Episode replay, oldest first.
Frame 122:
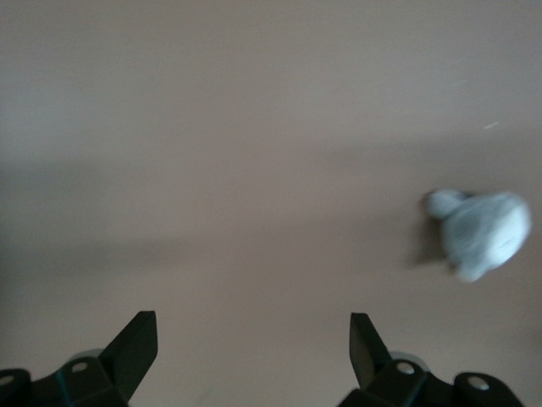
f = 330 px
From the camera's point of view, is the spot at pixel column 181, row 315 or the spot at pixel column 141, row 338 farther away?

The spot at pixel column 181, row 315.

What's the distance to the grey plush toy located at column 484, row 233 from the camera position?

35.3 centimetres.

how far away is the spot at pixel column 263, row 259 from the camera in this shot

38.4 centimetres.

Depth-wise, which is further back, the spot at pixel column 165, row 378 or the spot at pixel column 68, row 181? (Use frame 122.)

The spot at pixel column 165, row 378.

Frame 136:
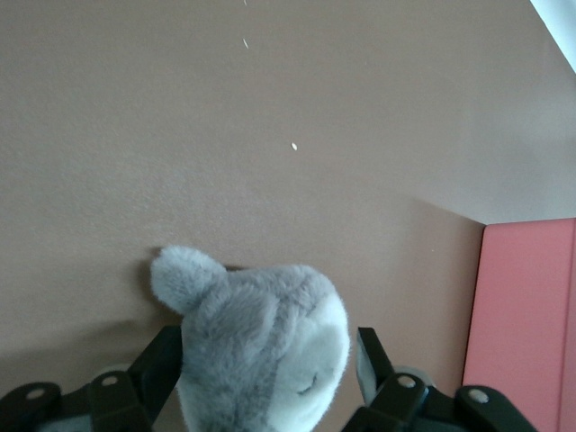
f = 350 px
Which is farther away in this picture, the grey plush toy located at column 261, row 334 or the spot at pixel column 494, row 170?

The spot at pixel column 494, row 170.

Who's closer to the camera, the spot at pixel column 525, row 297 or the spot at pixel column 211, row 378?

The spot at pixel column 211, row 378.

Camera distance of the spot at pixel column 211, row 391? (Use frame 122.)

41.2 centimetres.

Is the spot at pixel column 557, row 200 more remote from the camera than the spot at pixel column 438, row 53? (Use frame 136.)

Yes.

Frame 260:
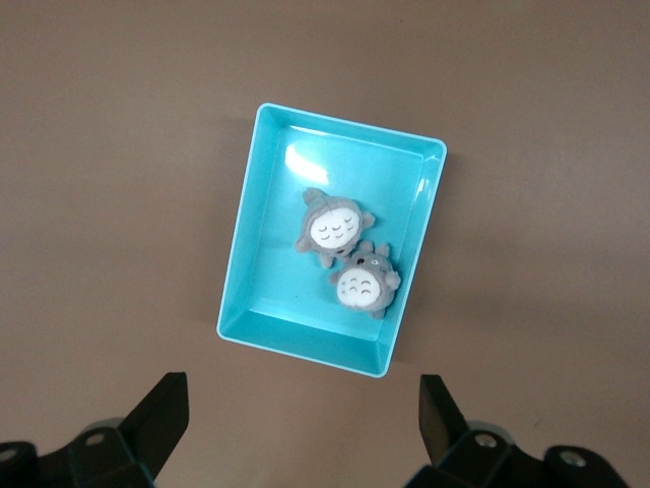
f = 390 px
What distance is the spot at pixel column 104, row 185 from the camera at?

62.4 centimetres.

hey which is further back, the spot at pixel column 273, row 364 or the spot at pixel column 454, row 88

The spot at pixel column 273, row 364.

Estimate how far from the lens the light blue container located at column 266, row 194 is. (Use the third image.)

60.1 centimetres.

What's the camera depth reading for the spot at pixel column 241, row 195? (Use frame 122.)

36.3 centimetres.

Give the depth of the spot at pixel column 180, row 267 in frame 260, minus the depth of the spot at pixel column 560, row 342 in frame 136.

34.0 centimetres.

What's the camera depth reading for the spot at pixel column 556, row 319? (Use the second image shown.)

30.2 centimetres.

